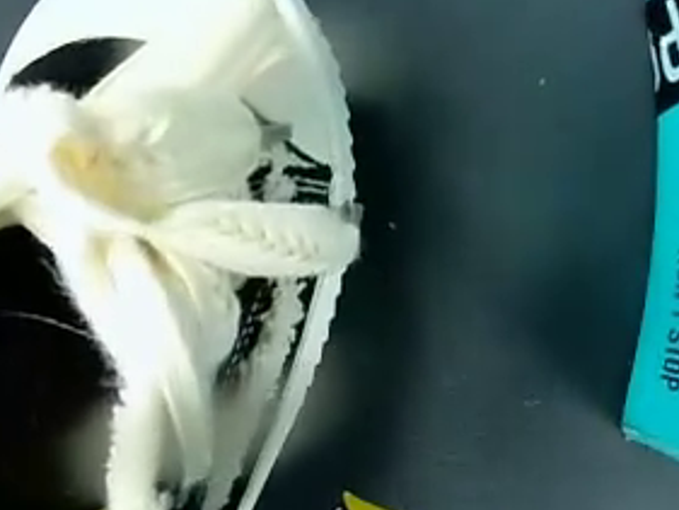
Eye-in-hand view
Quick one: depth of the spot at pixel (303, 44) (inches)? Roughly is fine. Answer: Close to 4 in.
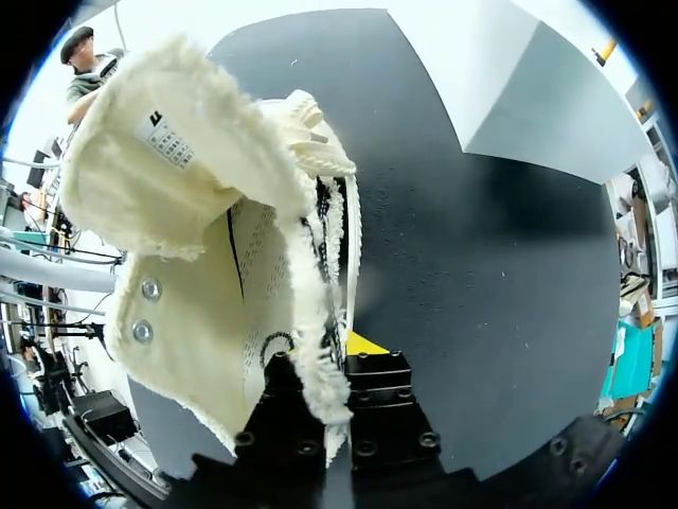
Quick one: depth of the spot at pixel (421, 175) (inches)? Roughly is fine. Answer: Close to 6 in.
